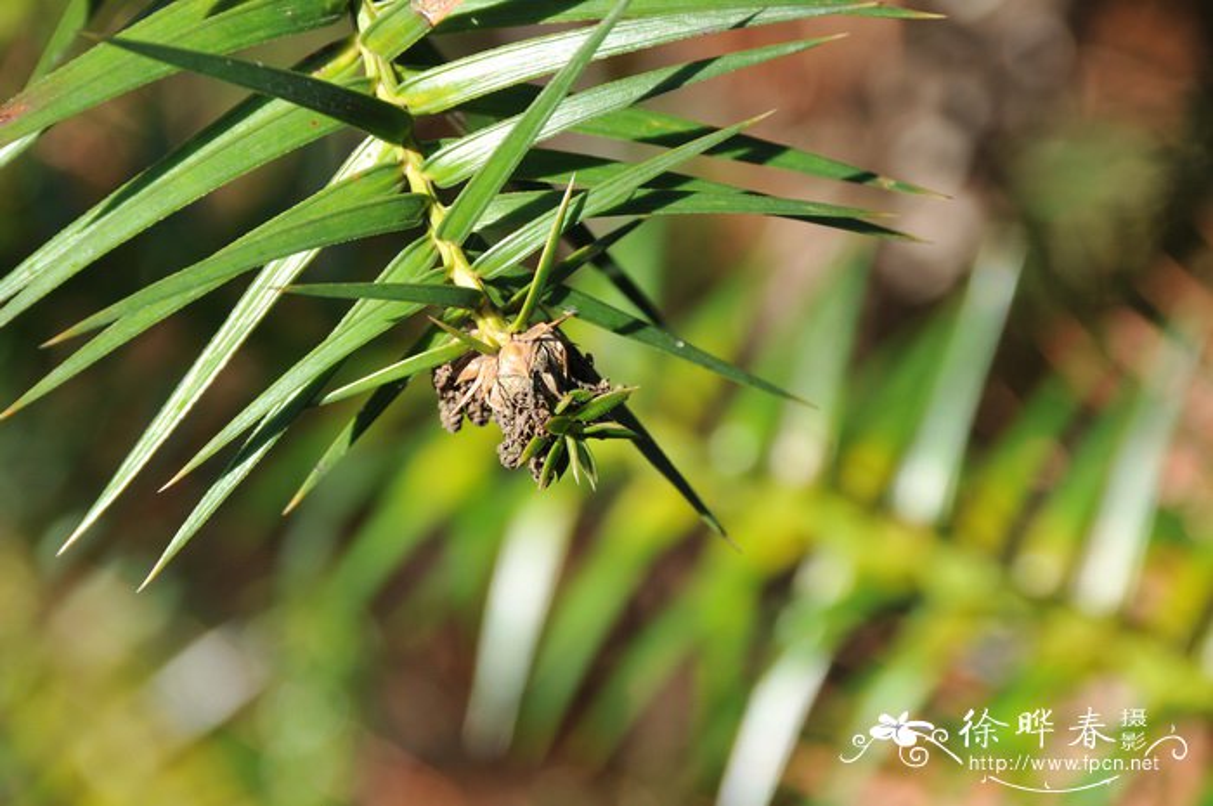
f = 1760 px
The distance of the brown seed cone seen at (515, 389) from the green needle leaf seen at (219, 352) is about 27 mm.
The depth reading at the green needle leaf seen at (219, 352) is 149 mm.
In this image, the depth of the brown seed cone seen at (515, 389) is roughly 142 mm.
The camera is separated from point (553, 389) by 143 mm.
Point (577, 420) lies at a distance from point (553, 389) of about 3 mm.
